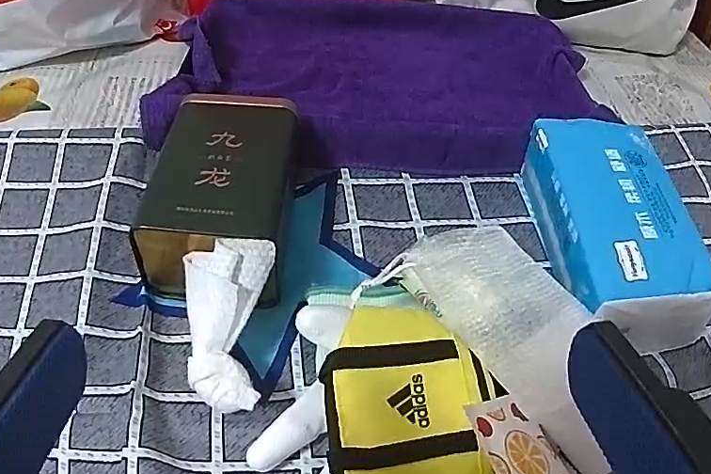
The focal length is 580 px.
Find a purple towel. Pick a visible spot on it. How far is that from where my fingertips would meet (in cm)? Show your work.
Where the fingertips would meet: pixel (327, 310), depth ≈ 13.1 cm
Purple towel: pixel (409, 86), depth ≈ 49.6 cm
Forward = object depth - fingertip depth = 49.6 - 13.1 = 36.5 cm
Right of the fingertips ≈ 7.1 cm
Down from the fingertips ≈ -9.8 cm
Straight-line distance = √(forward² + right² + down²) = √(36.5² + 7.1² + (-9.8)²) = 38.5 cm
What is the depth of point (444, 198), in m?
0.398
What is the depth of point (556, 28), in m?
0.537
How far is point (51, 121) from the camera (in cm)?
44.8
